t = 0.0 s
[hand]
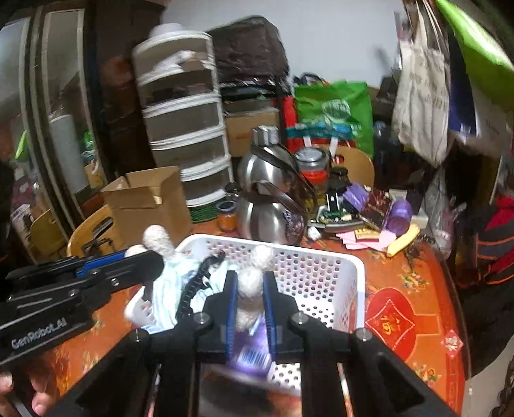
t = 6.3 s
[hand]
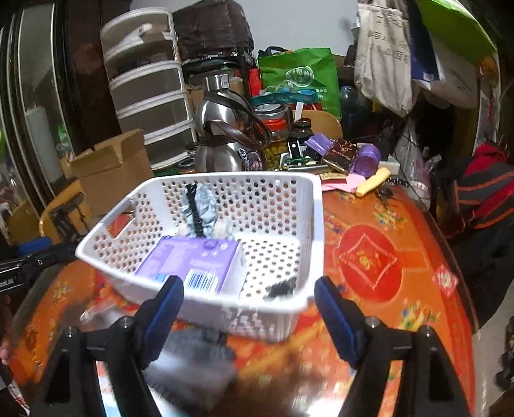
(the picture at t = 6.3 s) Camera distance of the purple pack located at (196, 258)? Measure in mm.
~231 millimetres
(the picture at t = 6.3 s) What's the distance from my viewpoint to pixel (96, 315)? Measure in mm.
~213 millimetres
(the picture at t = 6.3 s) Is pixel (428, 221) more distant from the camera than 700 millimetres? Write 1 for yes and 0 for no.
0
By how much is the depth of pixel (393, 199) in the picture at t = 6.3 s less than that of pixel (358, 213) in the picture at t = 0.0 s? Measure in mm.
79 millimetres
